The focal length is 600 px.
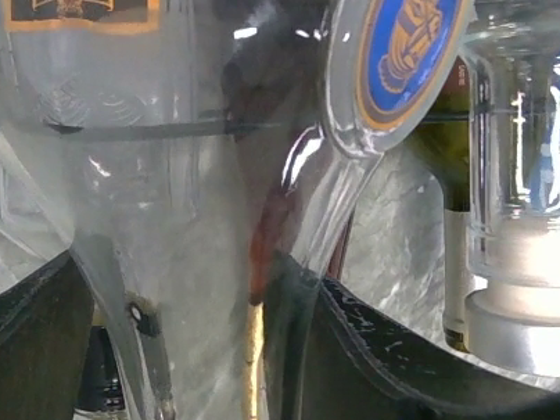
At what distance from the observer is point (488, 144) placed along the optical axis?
5.87 inches

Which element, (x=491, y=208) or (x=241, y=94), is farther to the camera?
(x=491, y=208)

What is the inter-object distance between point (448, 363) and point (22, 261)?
0.200 metres

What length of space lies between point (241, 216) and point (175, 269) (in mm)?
12

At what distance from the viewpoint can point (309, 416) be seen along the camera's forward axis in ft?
0.364

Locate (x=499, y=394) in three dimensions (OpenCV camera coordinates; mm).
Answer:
(22, 19, 65)

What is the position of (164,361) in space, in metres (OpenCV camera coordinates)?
(-0.017, 0.022, 0.086)

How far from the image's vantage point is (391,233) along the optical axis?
333 mm

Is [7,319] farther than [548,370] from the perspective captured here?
No

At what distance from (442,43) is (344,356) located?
0.150 ft

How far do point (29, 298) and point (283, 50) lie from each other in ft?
0.204

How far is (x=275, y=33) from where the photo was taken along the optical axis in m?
0.079

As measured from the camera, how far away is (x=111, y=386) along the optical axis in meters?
0.194

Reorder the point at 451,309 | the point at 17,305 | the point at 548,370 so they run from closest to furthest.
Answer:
the point at 17,305 < the point at 548,370 < the point at 451,309

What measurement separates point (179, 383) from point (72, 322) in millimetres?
45

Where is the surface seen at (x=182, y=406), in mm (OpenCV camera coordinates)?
(-14, 29, 87)

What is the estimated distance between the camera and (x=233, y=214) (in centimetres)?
8.5

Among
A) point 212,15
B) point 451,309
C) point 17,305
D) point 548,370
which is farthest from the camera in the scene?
point 451,309

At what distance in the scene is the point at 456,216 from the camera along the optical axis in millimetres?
288

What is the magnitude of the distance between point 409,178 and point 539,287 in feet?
0.612

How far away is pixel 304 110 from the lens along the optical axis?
82 millimetres

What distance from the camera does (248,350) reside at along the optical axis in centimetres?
8.7

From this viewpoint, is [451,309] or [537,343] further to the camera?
[451,309]
